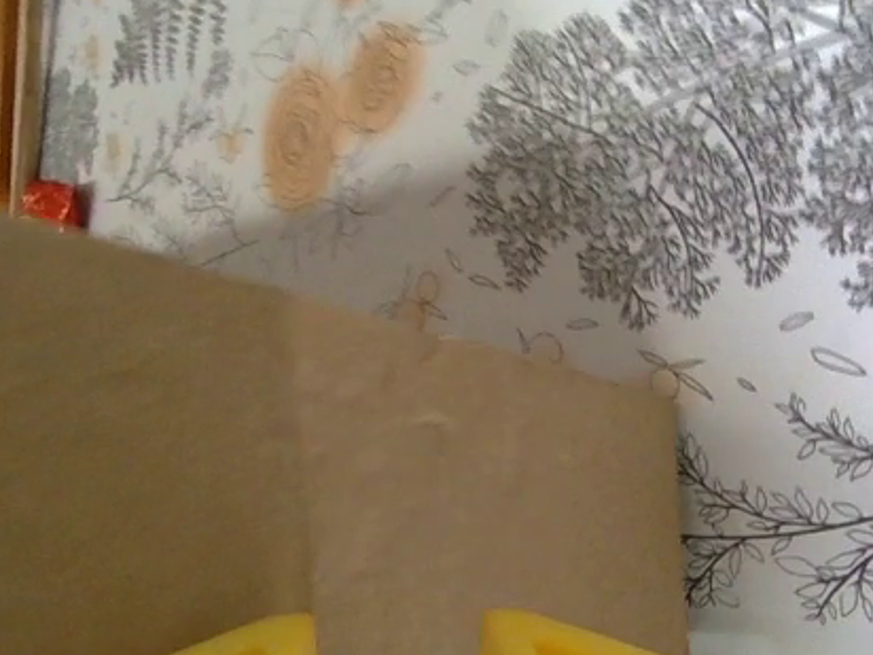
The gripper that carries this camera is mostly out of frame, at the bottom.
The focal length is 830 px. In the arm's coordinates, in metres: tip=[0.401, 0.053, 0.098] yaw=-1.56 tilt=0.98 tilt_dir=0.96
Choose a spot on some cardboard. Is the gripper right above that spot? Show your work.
Cardboard: at (15, 458)
Spot straight below the gripper: (764, 549)
Error right in the image ≈ -0.011 m
Error up in the image ≈ 0.023 m
Image right, in the arm's axes = (cos(yaw), sin(yaw)) = (cos(-1.56), sin(-1.56)) = (0.011, -1.000)
Image up, in the arm's axes = (-sin(yaw), cos(yaw)) = (1.000, 0.011)
Move = error right × image right + error up × image up = -0.011 × (0.011, -1.000) + 0.023 × (1.000, 0.011) = (0.023, 0.011) m
Goal = tip + move = (0.401, 0.053) + (0.023, 0.011) = (0.424, 0.064) m
Length of the move = √(0.023² + 0.011²) = 0.025 m
Lined up (within 0.02 m)? 0.025 ≥ 0.02, so no
